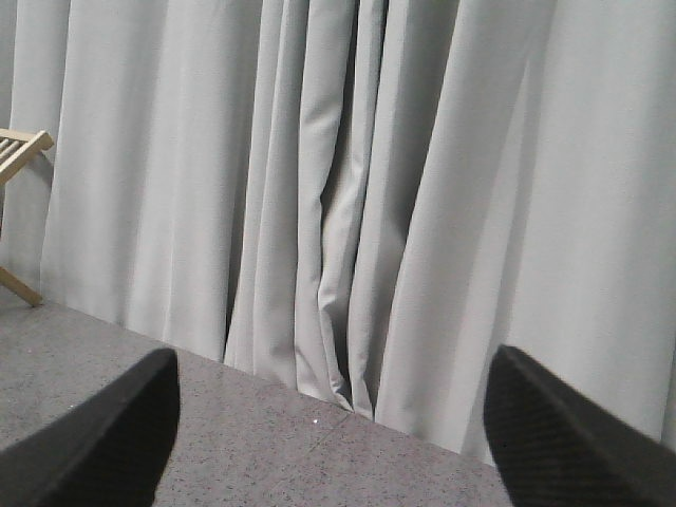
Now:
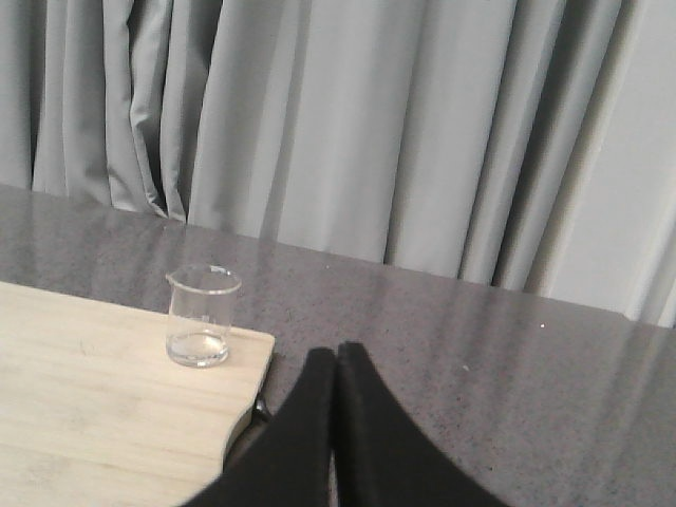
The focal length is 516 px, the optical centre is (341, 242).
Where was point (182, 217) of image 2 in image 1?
[368, 413]
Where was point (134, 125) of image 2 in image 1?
[321, 307]
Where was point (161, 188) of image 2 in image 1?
[347, 376]
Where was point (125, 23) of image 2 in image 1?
[318, 199]
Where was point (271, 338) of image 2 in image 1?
out of view
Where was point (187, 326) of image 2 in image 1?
out of view
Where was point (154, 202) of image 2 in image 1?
[339, 391]
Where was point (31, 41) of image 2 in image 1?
[234, 216]
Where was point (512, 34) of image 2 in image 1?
out of view
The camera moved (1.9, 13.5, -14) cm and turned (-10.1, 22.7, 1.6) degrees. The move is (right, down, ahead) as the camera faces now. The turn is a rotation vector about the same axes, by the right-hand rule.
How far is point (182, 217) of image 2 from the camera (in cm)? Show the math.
Match in image 1: (368, 413)
Lens distortion: small
With the camera's turn undone = (368, 413) rotated by (10.1, -22.7, -1.6) degrees = (163, 325)
Shift in y = 325 − 217 = 108 px
Pixels from centre = 325 − 242 = 83 px
Depth = (focal length × move down − pixels from centre × move ahead) ÷ shift = (516 × 13.5 − 83 × (-14)) ÷ 108 = (6966 − (-1162)) ÷ 108 = 8128 ÷ 108 = 75.3 cm
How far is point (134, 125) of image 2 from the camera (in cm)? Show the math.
Match in image 1: (321, 307)
Lens distortion: small
With the camera's turn undone = (321, 307) rotated by (10.1, -22.7, -1.6) degrees = (102, 220)
Shift in y = 220 − 125 = 95 px
Pixels from centre = 220 − 242 = -22 px
Depth = (focal length × move down − pixels from centre × move ahead) ÷ shift = (516 × 13.5 − (-22) × (-14)) ÷ 95 = (6966 − 308) ÷ 95 = 6658 ÷ 95 = 70.1 cm
